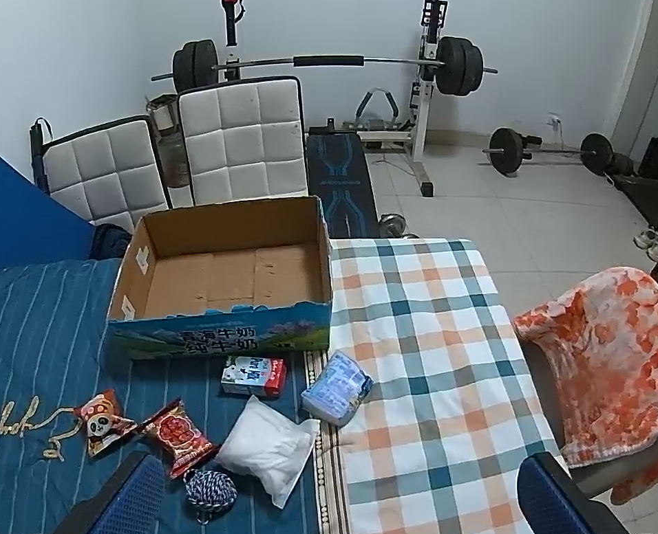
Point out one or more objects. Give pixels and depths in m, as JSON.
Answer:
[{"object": "red snack pack", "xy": [179, 438], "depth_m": 0.517}, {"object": "small milk carton", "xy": [255, 377], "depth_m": 0.590}, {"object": "chair", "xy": [626, 362], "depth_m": 0.609}, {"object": "white soft bag", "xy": [268, 451], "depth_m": 0.480}, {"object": "barbell rack", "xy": [427, 84], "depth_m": 2.053}, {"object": "blue tissue pack", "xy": [337, 396], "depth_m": 0.558}]

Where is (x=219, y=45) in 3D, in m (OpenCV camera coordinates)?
(-0.586, -1.218, 2.016)

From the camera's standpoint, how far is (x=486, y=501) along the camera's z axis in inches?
18.66

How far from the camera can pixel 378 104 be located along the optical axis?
91.85 inches

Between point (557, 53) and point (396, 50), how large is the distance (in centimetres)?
103.2

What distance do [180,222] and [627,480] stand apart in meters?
0.94

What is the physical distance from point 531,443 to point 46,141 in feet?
4.78

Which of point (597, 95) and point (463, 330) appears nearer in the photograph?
point (463, 330)

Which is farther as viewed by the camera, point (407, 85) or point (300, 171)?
point (407, 85)

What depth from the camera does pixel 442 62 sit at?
1891 millimetres

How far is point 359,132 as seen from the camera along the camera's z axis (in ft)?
7.83

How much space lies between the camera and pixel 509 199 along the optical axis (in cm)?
221.7

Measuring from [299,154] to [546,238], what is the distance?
1362mm

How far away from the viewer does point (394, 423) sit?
0.56 metres

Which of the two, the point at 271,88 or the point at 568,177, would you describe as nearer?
the point at 271,88

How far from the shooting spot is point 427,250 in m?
0.82

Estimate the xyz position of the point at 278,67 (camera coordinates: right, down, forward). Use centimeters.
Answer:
(-27.4, -109.0, 211.3)

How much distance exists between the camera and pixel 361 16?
1.99 m
